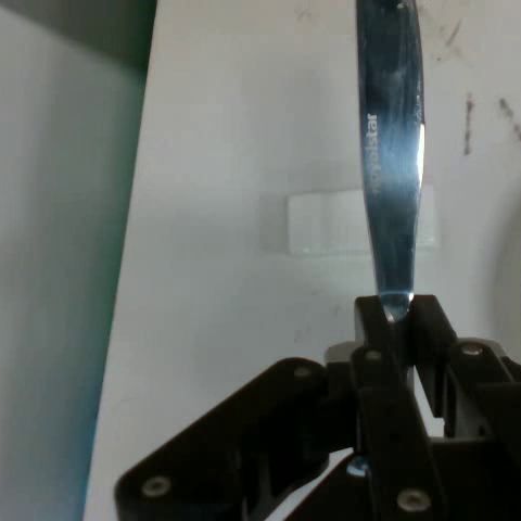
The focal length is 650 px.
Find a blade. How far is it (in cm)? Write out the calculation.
Pixel: (392, 103)
Edges: (363, 161), (423, 159)
Size in pixels = √((423 - 363)² + (161 - 159)²) = 60 px
Real size ≈ 1.6 cm
Depth = focal length · real size / size in pixels = 650 · 1.6 / 60 = 17.3 cm
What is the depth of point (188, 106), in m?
0.368
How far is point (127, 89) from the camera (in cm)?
59.1
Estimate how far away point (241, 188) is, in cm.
35.6
